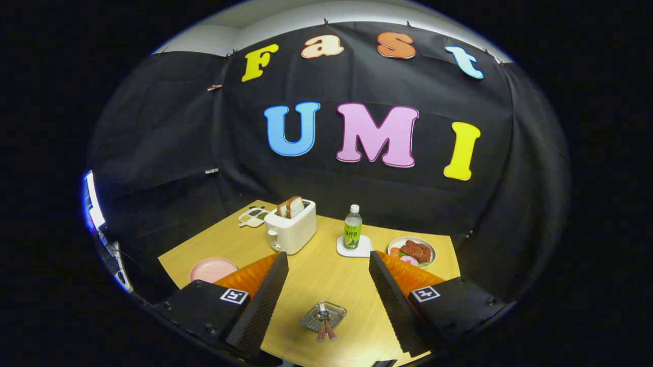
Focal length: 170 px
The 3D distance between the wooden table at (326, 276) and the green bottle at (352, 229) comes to 21 centimeters.
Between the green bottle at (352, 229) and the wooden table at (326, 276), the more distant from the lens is the green bottle.
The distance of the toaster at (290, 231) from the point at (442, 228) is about 77 centimeters.
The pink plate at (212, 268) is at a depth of 43 centimeters.
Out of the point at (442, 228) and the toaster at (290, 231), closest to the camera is the toaster at (290, 231).
